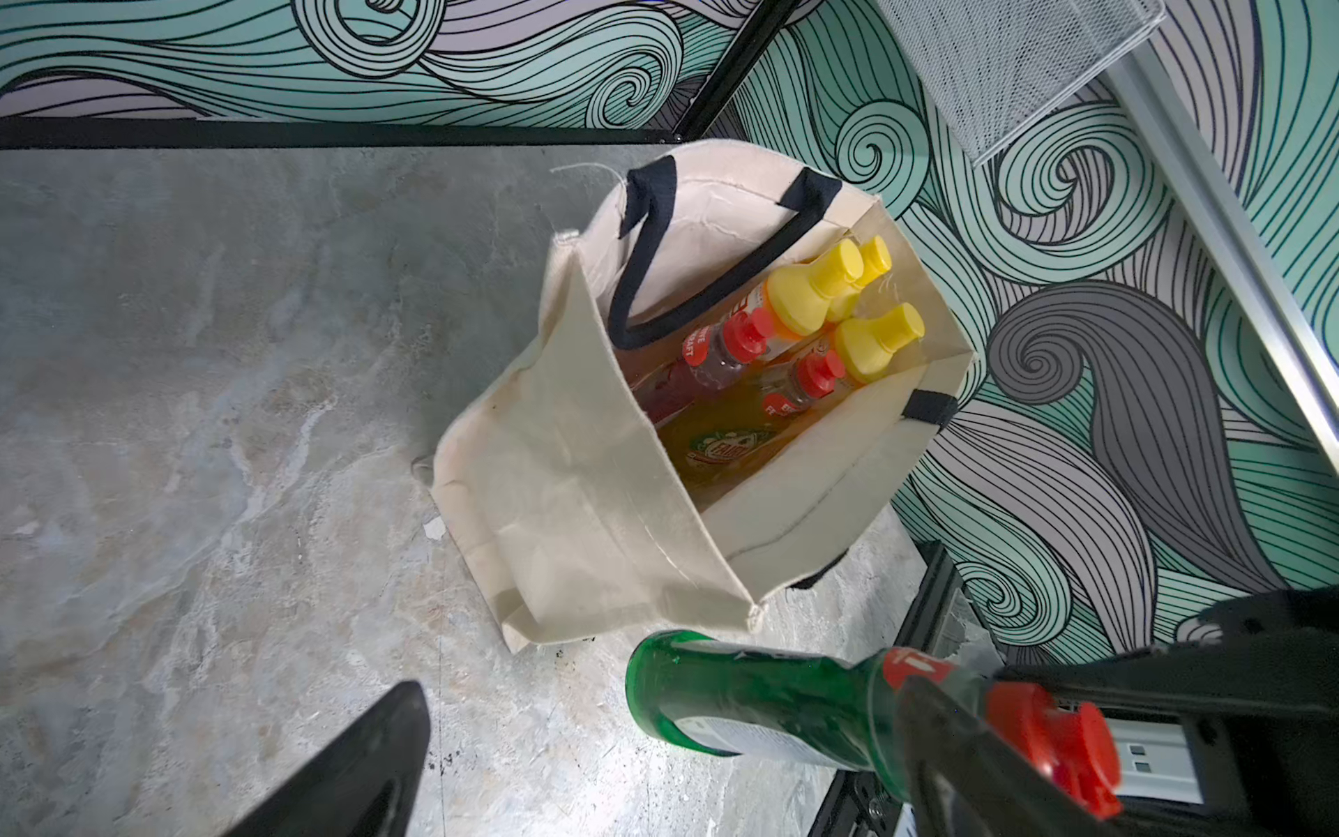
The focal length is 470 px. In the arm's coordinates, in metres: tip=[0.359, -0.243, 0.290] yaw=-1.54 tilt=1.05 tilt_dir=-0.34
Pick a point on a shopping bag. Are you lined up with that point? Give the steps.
Shopping bag: pixel (593, 550)
Going straight down, the gripper lands at: (428, 688)
Gap right in the picture ≈ 0.038 m
Gap up in the picture ≈ 0.057 m
Picture right, in the arm's axes = (cos(yaw), sin(yaw)) = (cos(-1.54), sin(-1.54)) = (0.031, -1.000)
Picture up, in the arm's axes = (-sin(yaw), cos(yaw)) = (1.000, 0.031)
Move = gap right × picture right + gap up × picture up = 0.038 × (0.031, -1.000) + 0.057 × (1.000, 0.031) = (0.058, -0.036) m
Target = tip + move = (0.359, -0.243) + (0.058, -0.036) = (0.417, -0.279) m
Length of the move = √(0.058² + (-0.036)²) = 0.068 m
Lined up (within 0.02 m)? 0.068 ≥ 0.02, so no
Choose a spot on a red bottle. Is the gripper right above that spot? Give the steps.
Red bottle: pixel (722, 347)
Going straight down, the gripper lands at: (428, 688)
Gap right in the picture ≈ 0.115 m
Gap up in the picture ≈ 0.192 m
Picture right, in the arm's axes = (cos(yaw), sin(yaw)) = (cos(-1.54), sin(-1.54)) = (0.031, -1.000)
Picture up, in the arm's axes = (-sin(yaw), cos(yaw)) = (1.000, 0.031)
Move = gap right × picture right + gap up × picture up = 0.115 × (0.031, -1.000) + 0.192 × (1.000, 0.031) = (0.196, -0.109) m
Target = tip + move = (0.359, -0.243) + (0.196, -0.109) = (0.555, -0.352) m
Length of the move = √(0.196² + (-0.109)²) = 0.224 m
Lined up (within 0.02 m)? 0.224 ≥ 0.02, so no
